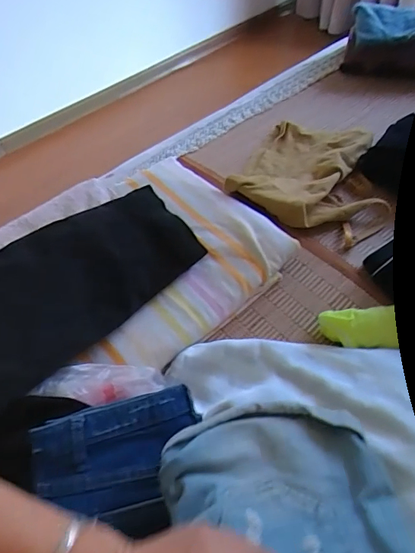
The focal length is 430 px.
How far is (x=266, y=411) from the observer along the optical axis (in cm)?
42.4

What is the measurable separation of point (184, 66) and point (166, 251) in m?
2.042

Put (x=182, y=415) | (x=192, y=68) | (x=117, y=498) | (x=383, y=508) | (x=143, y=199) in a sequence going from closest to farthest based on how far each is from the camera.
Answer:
(x=383, y=508), (x=117, y=498), (x=182, y=415), (x=143, y=199), (x=192, y=68)

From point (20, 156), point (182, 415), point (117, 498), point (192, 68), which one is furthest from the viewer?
point (192, 68)

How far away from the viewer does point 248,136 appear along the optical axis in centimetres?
89.3

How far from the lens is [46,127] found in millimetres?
1911

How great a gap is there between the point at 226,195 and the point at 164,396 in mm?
357

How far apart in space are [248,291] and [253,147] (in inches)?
14.67

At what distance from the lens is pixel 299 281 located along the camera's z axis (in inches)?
25.26

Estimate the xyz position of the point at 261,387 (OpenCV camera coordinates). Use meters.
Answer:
(0.066, 0.136, 0.524)

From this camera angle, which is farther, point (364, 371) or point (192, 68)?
point (192, 68)

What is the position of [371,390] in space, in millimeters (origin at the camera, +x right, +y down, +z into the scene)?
(181, 126, 475)

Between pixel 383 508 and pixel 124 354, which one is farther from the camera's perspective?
pixel 124 354

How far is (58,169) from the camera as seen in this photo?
6.215 ft

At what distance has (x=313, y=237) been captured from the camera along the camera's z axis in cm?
69.2

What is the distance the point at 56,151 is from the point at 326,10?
69.51 inches

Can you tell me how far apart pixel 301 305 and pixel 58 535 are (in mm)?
435

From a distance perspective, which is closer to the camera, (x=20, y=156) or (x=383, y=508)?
(x=383, y=508)

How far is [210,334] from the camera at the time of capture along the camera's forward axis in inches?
22.96

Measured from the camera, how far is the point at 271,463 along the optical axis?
397 millimetres

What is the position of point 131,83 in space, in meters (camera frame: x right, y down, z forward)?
(-0.375, -0.951, 2.116)

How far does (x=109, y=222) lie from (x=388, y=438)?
16.88 inches

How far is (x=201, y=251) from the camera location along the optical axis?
0.612 m
